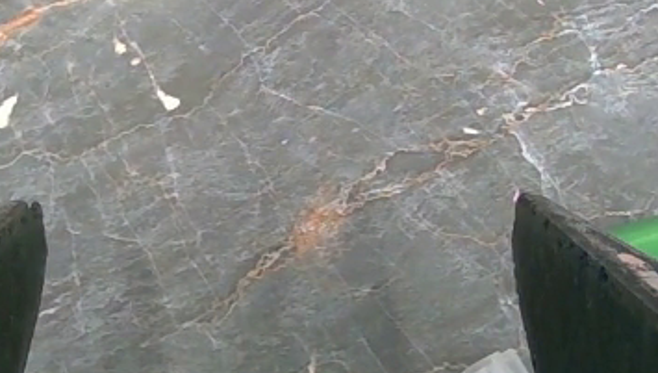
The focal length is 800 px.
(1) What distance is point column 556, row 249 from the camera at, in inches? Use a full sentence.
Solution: Point column 556, row 249 appears at a camera distance of 5.1 in.
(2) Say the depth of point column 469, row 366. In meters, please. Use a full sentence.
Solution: In this image, the depth of point column 469, row 366 is roughly 0.193 m.
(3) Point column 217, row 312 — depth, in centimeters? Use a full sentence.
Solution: The z-distance from the camera to point column 217, row 312 is 20.2 cm.
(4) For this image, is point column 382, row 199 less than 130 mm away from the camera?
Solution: No.
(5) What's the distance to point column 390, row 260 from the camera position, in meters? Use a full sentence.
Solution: From the viewpoint of this photo, point column 390, row 260 is 0.209 m away.
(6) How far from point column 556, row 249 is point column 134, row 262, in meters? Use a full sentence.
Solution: The segment joining point column 134, row 262 and point column 556, row 249 has a length of 0.117 m.
